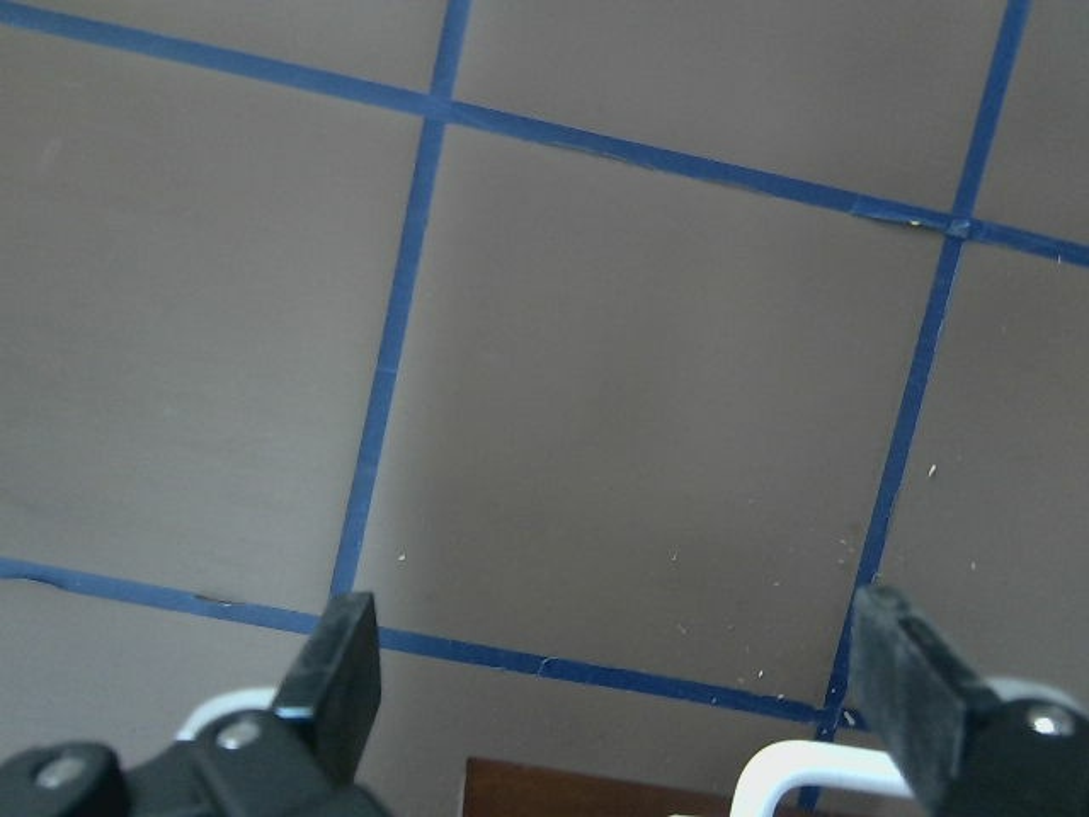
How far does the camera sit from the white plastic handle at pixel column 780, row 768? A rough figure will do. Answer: 0.23 meters
